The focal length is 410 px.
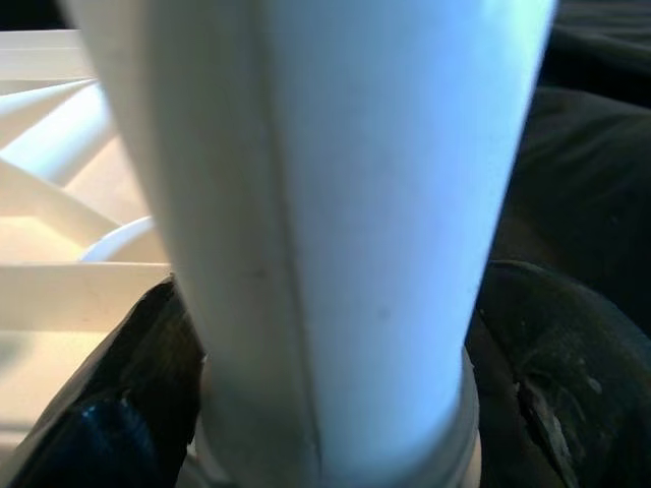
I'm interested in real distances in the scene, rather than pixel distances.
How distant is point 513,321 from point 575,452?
0.021 meters

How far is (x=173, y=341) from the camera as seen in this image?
0.216 feet

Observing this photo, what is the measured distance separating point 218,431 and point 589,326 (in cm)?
6.1

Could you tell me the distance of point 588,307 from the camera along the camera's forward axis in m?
0.061

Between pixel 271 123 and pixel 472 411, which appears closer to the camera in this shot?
pixel 271 123

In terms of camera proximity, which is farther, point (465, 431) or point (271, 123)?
point (465, 431)

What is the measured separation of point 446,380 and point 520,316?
0.017 metres

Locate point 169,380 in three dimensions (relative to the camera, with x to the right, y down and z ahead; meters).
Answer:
(-0.024, 0.022, 0.064)

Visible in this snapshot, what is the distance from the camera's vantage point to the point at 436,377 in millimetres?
64

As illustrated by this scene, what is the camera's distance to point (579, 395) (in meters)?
0.063

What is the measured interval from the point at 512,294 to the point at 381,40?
4.9 centimetres

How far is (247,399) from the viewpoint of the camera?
0.202 ft

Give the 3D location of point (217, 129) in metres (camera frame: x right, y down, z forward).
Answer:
(-0.012, -0.012, 0.046)

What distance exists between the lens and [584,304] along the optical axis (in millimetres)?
61

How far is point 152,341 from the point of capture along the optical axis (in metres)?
0.065

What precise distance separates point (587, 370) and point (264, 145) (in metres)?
0.058

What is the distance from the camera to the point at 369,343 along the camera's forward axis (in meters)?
0.053

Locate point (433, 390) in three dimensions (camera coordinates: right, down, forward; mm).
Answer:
(17, 23, 63)

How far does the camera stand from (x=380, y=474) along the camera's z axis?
6.4cm
